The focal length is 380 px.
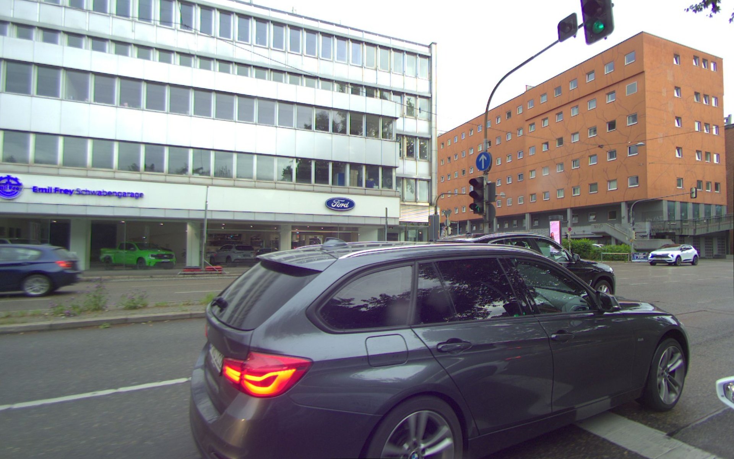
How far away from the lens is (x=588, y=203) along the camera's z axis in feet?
184

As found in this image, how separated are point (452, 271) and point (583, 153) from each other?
204ft

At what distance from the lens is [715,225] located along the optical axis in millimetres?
47633

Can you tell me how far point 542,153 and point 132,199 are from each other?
197 ft

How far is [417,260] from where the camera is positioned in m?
2.30

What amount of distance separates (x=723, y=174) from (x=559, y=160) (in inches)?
972

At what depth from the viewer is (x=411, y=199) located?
106ft

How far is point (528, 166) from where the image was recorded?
65.3 m

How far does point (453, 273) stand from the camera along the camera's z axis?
2.68m

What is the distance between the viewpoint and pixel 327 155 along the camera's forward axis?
2549 cm

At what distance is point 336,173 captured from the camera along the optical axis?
2648 cm

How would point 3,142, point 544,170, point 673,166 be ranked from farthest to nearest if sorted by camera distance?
point 544,170, point 673,166, point 3,142

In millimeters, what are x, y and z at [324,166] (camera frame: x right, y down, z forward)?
(-3627, -5001, 30090)

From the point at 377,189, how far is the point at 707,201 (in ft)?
176

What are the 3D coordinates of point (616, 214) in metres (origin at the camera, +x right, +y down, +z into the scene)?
(35.40, -2.45, 53.98)

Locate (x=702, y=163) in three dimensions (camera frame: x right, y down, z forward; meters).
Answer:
(46.54, -9.18, 52.68)

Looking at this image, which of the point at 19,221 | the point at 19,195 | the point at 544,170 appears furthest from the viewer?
the point at 544,170

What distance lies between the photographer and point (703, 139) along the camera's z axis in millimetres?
52959

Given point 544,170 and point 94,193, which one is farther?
point 544,170

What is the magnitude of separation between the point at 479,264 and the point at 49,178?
24.7 m

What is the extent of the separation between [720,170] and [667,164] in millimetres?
12086

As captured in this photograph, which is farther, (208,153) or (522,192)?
(522,192)
